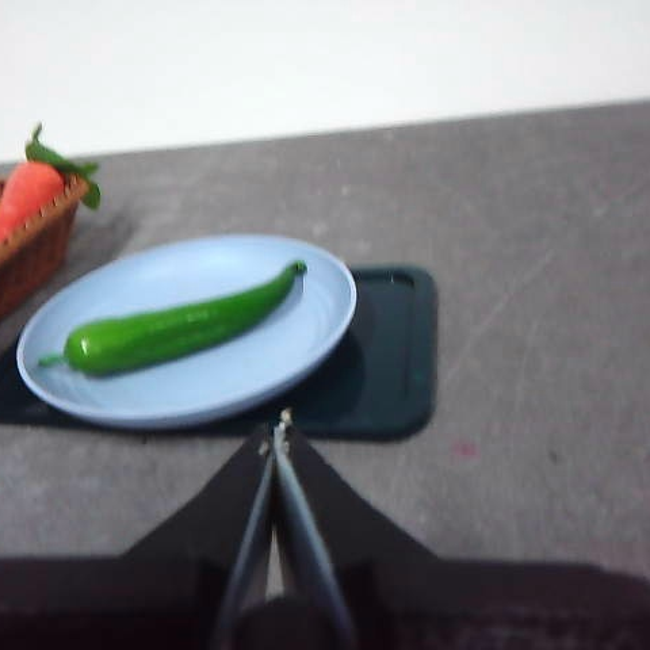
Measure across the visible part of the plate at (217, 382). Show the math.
True size ≈ 18.8 cm
Edges: (22, 374), (354, 291)
Apparent size = √((354 − 22)² + (374 − 291)²) = 342 px
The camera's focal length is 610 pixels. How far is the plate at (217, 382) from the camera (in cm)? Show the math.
Distance from the camera = focal length × true size ÷ apparent size = 610 × 18.8 ÷ 342 = 33.5 cm
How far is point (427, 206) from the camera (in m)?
0.509
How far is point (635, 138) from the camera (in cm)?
56.3
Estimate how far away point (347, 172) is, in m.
0.605
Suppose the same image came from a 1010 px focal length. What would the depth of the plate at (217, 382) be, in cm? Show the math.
Distance from the camera = focal length × true size ÷ apparent size = 1010 × 18.8 ÷ 342 = 55.5 cm
